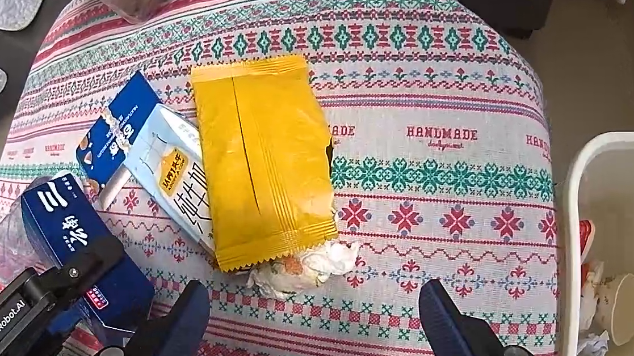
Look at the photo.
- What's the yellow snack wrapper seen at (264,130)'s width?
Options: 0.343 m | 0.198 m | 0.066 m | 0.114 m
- 0.066 m
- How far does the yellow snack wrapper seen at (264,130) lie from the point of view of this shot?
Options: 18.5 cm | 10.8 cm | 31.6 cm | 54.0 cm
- 18.5 cm
